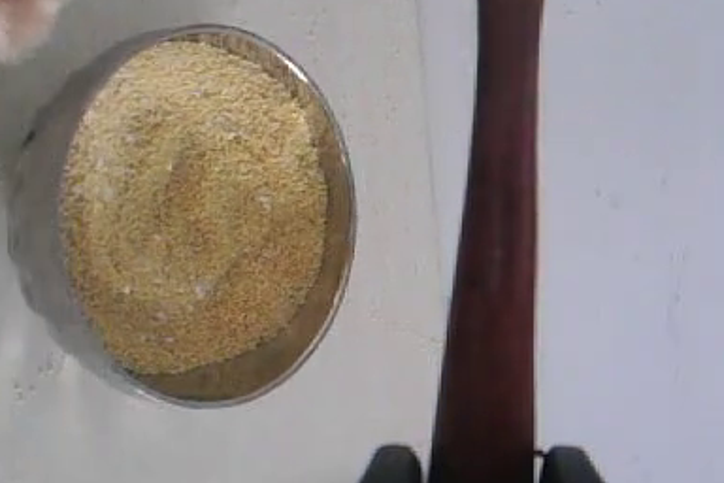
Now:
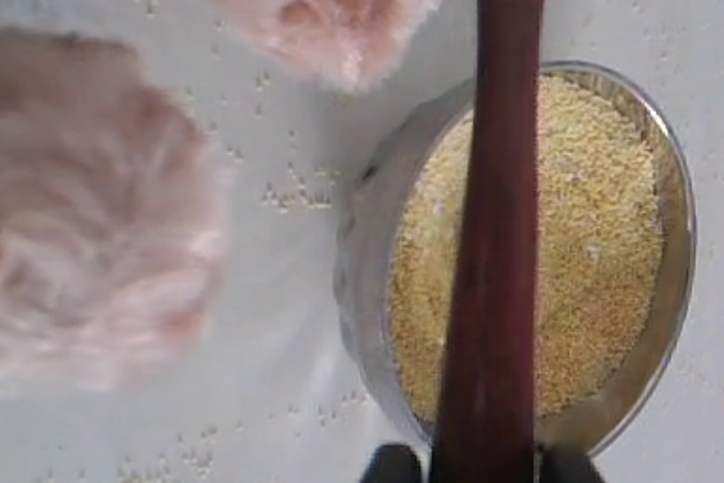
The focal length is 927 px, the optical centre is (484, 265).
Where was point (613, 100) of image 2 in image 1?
[261, 64]
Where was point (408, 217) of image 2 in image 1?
[74, 172]
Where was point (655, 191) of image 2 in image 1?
[313, 144]
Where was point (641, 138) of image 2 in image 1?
[292, 96]
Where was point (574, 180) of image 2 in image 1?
[236, 138]
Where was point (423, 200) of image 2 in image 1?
[87, 156]
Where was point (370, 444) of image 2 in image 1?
[74, 411]
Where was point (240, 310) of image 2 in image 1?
out of view
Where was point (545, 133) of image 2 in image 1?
[202, 94]
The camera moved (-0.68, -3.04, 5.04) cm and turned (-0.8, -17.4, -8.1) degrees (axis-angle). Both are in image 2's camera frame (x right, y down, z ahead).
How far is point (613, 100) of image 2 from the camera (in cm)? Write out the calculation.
Same point in image 1: (261, 64)
Lens distortion: small
With the camera's turn undone = (261, 64) rotated by (0.8, 17.4, 8.1) degrees = (576, 46)
Shift in y = 46 − 100 = -54 px
Pixels from centre = 46 − 265 = -219 px
Depth = (focal length × move down − pixels from centre × move ahead) ÷ shift = (927 × (-3.04) − (-219) × 5.04) ÷ (-54) = (-2818.08 − (-1103.76)) ÷ (-54) = -1714.32 ÷ (-54) = 31.7 cm
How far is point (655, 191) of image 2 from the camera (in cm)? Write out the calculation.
Same point in image 1: (313, 144)
Lens distortion: small
With the camera's turn undone = (313, 144) rotated by (0.8, 17.4, 8.1) degrees = (616, 129)
Shift in y = 129 − 191 = -62 px
Pixels from centre = 129 − 265 = -136 px
Depth = (focal length × move down − pixels from centre × move ahead) ÷ shift = (927 × (-3.04) − (-136) × 5.04) ÷ (-62) = (-2818.08 − (-685.44)) ÷ (-62) = -2132.64 ÷ (-62) = 34.4 cm
